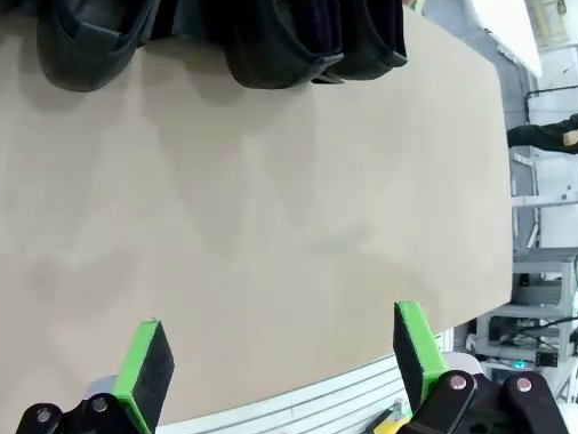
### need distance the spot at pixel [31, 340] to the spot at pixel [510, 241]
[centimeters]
Roughly 98 cm.

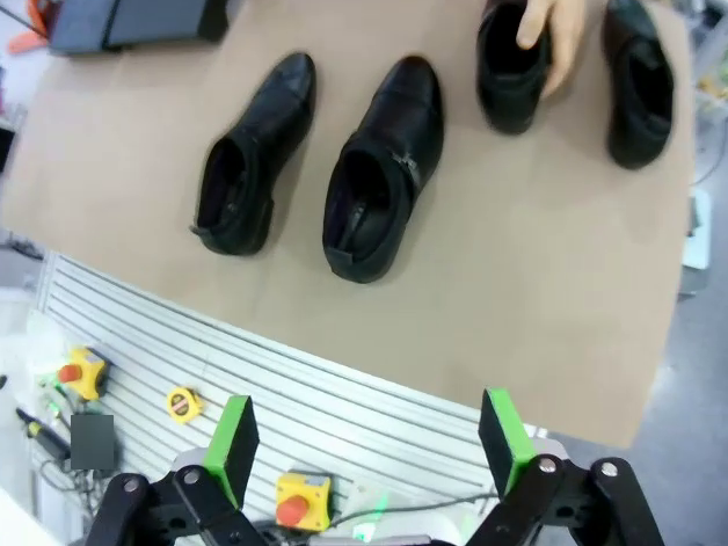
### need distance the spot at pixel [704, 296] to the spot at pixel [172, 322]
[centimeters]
Roughly 155 cm.

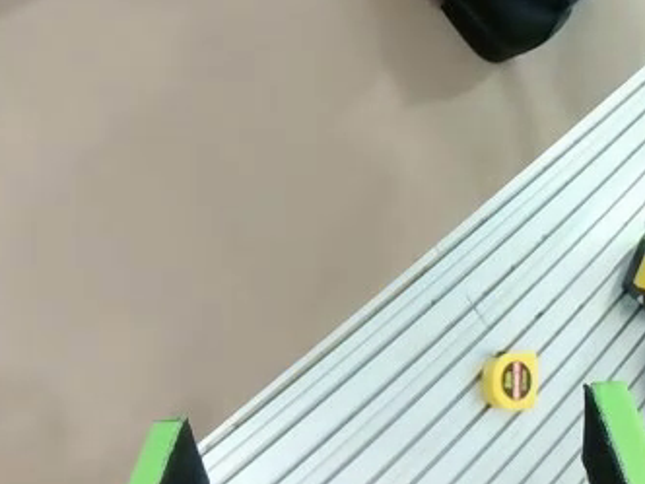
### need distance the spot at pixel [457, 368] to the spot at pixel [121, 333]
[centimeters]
Roughly 37 cm.

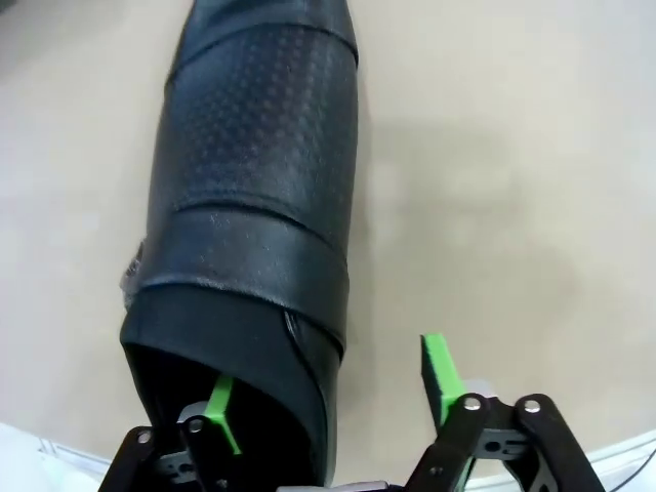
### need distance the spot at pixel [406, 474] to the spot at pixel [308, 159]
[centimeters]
Roughly 20 cm.

